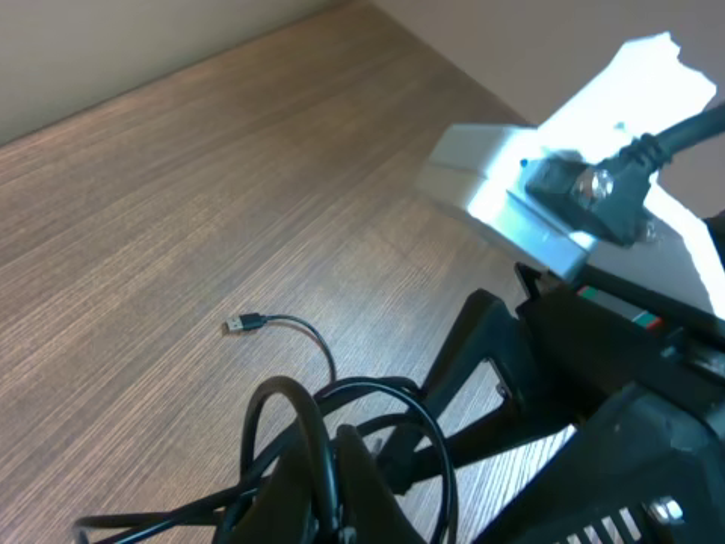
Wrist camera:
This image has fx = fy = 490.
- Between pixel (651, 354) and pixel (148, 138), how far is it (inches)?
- 18.9in
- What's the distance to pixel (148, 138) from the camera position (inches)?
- 18.9in
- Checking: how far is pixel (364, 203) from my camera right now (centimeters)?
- 57.2cm
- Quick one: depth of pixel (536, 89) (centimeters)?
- 84.6cm
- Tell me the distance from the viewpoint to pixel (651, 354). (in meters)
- 0.128m
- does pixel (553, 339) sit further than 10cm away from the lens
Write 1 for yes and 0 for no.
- 1
